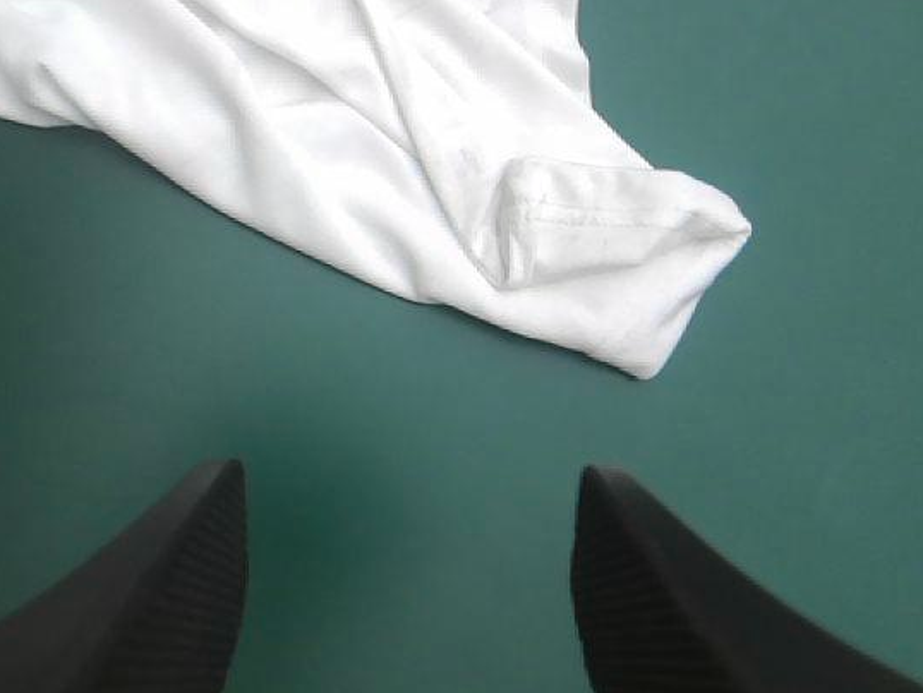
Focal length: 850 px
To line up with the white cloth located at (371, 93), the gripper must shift left.
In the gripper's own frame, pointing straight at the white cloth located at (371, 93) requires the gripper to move up.
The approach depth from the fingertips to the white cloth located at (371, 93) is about 19.1cm.
